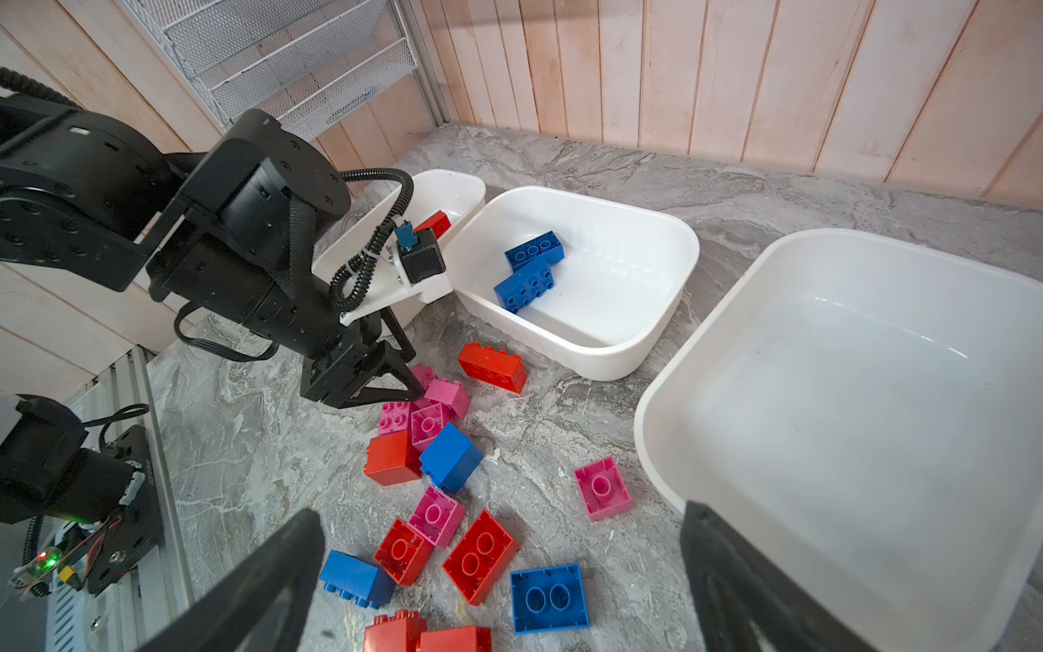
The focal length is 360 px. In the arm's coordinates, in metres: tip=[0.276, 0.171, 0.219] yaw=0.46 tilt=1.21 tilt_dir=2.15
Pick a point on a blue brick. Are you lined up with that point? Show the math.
Blue brick: pixel (548, 599)
Where the gripper would land if it went straight down: (581, 607)
Error right in the image ≈ -0.021 m
Error up in the image ≈ 0.004 m
Image right, in the arm's axes = (cos(yaw), sin(yaw)) = (cos(0.46), sin(0.46)) = (0.896, 0.444)
Image up, in the arm's axes = (-sin(yaw), cos(yaw)) = (-0.444, 0.896)
Move = error right × image right + error up × image up = -0.021 × (0.896, 0.444) + 0.004 × (-0.444, 0.896) = (-0.021, -0.006) m
Goal = tip + move = (0.276, 0.171) + (-0.021, -0.006) = (0.255, 0.165) m
Length of the move = √((-0.021)² + (-0.006)²) = 0.022 m
Lined up (within 0.02 m)? 0.022 ≥ 0.02, so no
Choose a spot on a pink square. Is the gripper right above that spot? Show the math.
Pink square: pixel (429, 422)
Where the gripper would land if it went straight down: (581, 607)
Error right in the image ≈ -0.121 m
Error up in the image ≈ 0.135 m
Image right, in the arm's axes = (cos(yaw), sin(yaw)) = (cos(0.46), sin(0.46)) = (0.896, 0.444)
Image up, in the arm's axes = (-sin(yaw), cos(yaw)) = (-0.444, 0.896)
Move = error right × image right + error up × image up = -0.121 × (0.896, 0.444) + 0.135 × (-0.444, 0.896) = (-0.168, 0.067) m
Goal = tip + move = (0.276, 0.171) + (-0.168, 0.067) = (0.108, 0.238) m
Length of the move = √((-0.168)² + 0.067²) = 0.181 m
Lined up (within 0.02 m)? 0.181 ≥ 0.02, so no
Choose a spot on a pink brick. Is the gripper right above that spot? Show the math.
Pink brick: pixel (603, 490)
Where the gripper would land if it went straight down: (581, 607)
Error right in the image ≈ 0.026 m
Error up in the image ≈ 0.064 m
Image right, in the arm's axes = (cos(yaw), sin(yaw)) = (cos(0.46), sin(0.46)) = (0.896, 0.444)
Image up, in the arm's axes = (-sin(yaw), cos(yaw)) = (-0.444, 0.896)
Move = error right × image right + error up × image up = 0.026 × (0.896, 0.444) + 0.064 × (-0.444, 0.896) = (-0.005, 0.069) m
Goal = tip + move = (0.276, 0.171) + (-0.005, 0.069) = (0.271, 0.240) m
Length of the move = √((-0.005)² + 0.069²) = 0.069 m
Lined up (within 0.02 m)? 0.069 ≥ 0.02, so no
